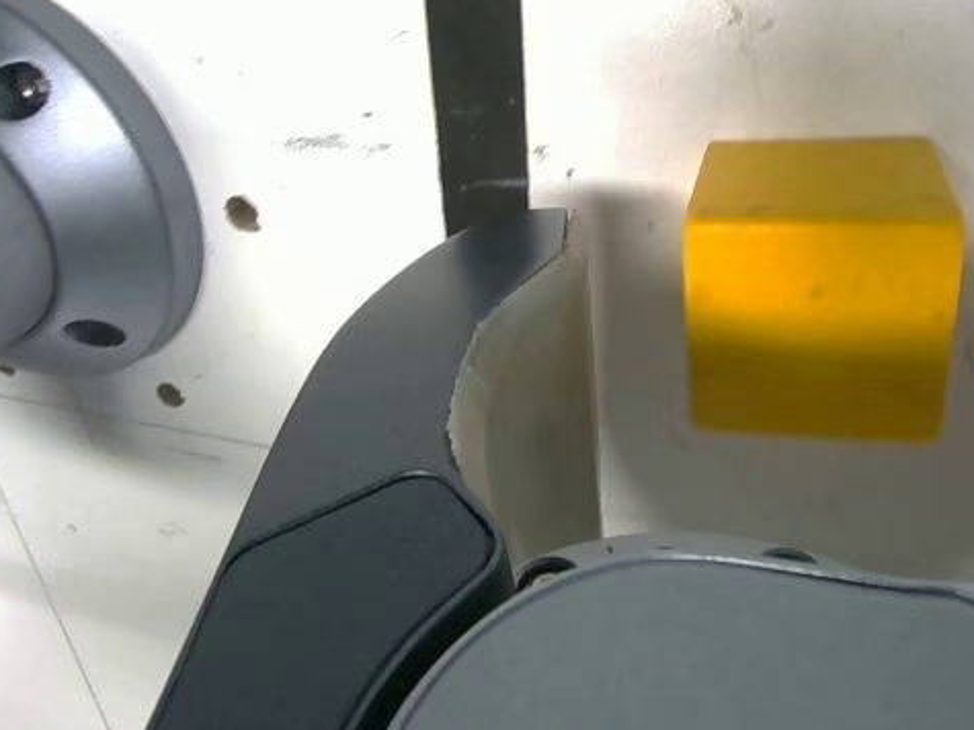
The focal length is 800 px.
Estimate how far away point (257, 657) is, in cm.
6.2
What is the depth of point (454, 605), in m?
0.063
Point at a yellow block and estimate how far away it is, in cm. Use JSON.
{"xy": [821, 245], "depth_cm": 11.8}
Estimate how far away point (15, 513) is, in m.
0.274
